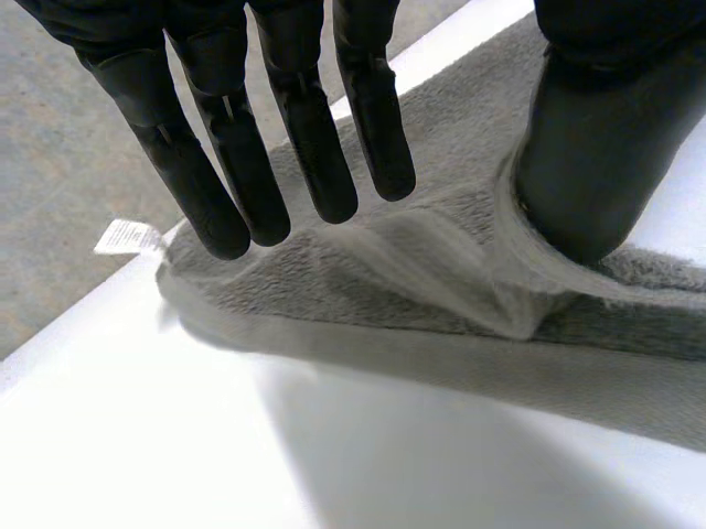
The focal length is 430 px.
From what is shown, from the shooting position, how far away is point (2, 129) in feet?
1.617

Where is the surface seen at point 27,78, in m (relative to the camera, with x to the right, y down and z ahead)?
(-0.375, -0.218, 0.492)

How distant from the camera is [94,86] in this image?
20.60 inches

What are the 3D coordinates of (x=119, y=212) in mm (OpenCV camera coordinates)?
(-311, -75, 571)

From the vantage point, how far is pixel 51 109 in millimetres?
510

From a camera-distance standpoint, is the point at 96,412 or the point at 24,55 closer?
the point at 96,412

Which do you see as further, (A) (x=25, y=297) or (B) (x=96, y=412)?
(A) (x=25, y=297)

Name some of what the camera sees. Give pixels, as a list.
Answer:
- label (127, 234)
- towel (441, 277)

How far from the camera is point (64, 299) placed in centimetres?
56.6

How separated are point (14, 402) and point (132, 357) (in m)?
0.161

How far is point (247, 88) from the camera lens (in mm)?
609

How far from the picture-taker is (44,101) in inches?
19.86

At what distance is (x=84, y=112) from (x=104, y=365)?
12.60 inches

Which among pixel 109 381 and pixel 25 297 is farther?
pixel 25 297

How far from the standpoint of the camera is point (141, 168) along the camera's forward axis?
1.871ft

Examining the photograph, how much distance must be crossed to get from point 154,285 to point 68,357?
11.5 centimetres

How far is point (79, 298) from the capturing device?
1.882ft

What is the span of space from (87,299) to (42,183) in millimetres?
153
